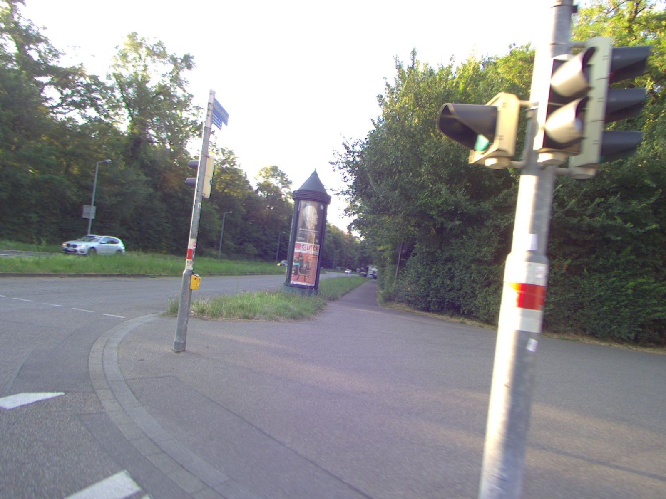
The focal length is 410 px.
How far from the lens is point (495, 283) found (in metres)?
14.2

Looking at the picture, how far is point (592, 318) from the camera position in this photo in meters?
13.6

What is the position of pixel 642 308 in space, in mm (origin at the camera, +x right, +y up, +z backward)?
(9774, -1802, -13347)

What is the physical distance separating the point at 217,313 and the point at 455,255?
9.48m

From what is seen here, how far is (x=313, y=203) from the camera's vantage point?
17165 mm

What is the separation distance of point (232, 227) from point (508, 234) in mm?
67310

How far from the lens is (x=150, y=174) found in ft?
164

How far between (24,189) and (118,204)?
35.4ft

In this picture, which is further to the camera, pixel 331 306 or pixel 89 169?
pixel 89 169

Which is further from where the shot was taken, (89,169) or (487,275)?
(89,169)

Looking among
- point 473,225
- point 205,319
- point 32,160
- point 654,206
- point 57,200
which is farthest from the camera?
point 57,200

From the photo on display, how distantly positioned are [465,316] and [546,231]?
4285 millimetres

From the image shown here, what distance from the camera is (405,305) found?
1822 cm

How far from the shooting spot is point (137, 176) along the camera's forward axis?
3903 centimetres

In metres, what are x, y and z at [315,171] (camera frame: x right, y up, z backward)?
(-0.78, 3.26, -17.86)

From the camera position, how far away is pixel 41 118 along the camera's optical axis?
29498 mm

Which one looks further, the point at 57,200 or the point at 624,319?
the point at 57,200

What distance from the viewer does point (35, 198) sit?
94.3 feet

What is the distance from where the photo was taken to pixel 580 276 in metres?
15.4

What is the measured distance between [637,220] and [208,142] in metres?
13.8

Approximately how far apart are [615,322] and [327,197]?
1094 cm

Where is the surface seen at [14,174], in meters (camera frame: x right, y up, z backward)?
(-21.61, 4.87, -27.20)

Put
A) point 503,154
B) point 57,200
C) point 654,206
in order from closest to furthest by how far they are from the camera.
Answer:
point 503,154, point 654,206, point 57,200
